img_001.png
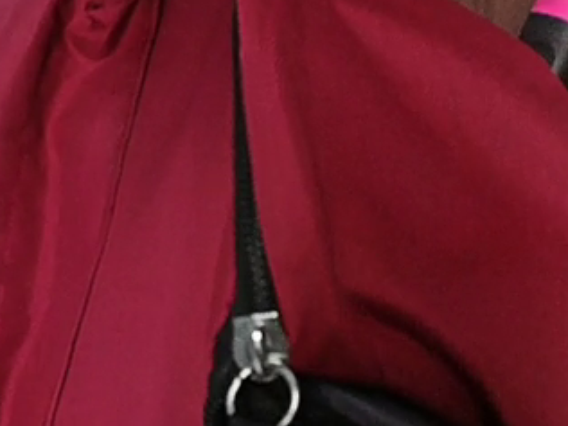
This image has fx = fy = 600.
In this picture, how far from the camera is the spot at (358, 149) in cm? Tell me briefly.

Maybe 14.4 cm.

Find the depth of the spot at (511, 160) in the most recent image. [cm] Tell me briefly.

15.6 cm or so.

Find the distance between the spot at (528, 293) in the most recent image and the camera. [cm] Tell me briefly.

I'd say 15.7 cm.

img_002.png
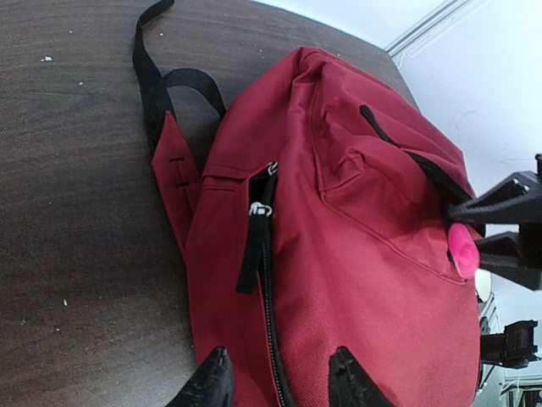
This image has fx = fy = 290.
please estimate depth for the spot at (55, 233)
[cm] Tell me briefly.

Its depth is about 17.5 cm.

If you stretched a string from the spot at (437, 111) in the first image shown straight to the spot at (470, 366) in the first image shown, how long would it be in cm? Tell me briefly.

Roughly 6.6 cm in a straight line.

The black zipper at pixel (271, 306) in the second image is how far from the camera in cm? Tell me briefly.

It's about 13.5 cm away.

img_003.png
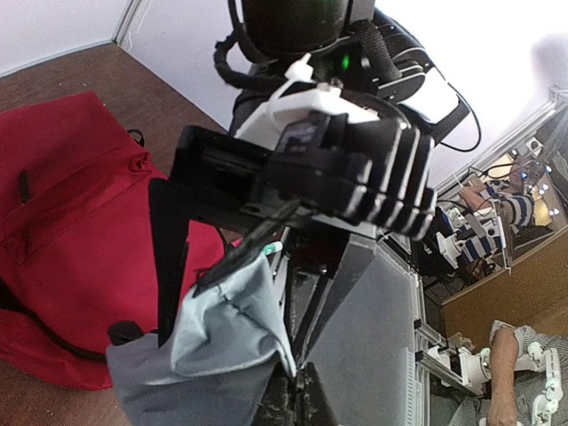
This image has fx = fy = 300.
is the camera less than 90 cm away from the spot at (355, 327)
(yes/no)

Yes.

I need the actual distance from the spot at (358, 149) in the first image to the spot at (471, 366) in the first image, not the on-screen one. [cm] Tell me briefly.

Somewhere around 6.3 cm.

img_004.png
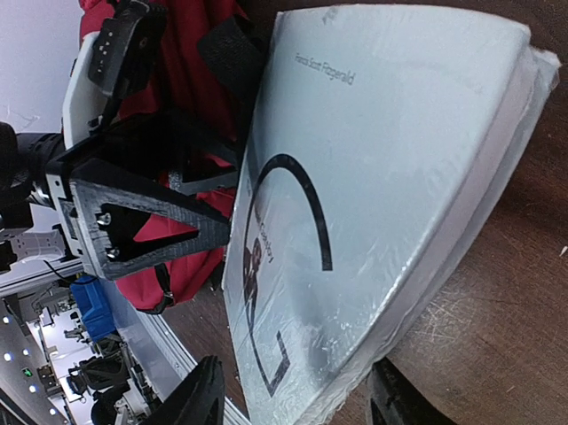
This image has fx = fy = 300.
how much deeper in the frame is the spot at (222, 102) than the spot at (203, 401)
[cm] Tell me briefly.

My estimate is 13.2 cm.

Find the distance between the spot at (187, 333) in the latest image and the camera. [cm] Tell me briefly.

38.0 cm, roughly.

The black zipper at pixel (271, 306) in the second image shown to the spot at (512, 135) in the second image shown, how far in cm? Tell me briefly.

69.8 cm

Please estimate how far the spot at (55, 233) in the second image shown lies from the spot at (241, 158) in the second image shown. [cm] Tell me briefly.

It's about 16.0 cm.

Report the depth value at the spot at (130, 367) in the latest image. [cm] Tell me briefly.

74.9 cm or so.

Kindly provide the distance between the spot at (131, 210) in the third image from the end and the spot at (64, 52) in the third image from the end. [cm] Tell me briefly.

Roughly 19.4 cm.

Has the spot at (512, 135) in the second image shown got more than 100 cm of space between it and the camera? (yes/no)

No.

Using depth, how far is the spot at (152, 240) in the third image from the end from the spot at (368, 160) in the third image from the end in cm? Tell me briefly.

Around 17.7 cm, point to point.

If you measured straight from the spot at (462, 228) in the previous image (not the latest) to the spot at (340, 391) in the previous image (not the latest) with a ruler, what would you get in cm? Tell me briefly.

I get 110.4 cm.

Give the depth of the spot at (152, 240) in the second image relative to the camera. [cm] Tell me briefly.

Roughly 21.8 cm from the viewpoint.

